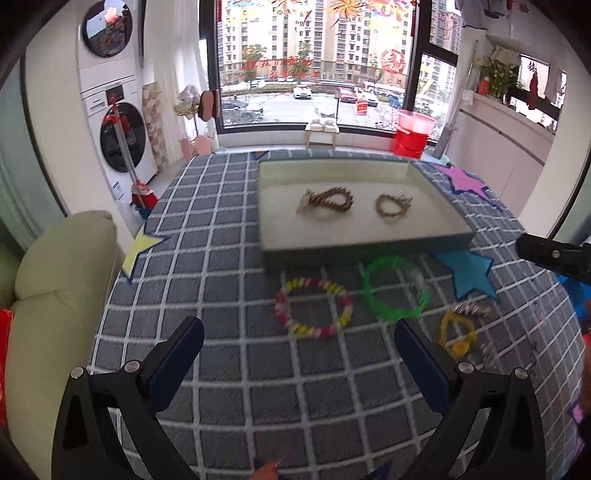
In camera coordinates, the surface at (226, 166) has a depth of 40.8 centimetres.
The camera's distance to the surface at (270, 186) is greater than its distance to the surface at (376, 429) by 21.9 centimetres.
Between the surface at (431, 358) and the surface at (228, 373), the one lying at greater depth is the surface at (228, 373).
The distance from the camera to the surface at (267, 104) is 169.4 centimetres.
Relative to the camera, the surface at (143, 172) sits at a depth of 132.5 centimetres.
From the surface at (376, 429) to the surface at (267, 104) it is 215.4 centimetres.
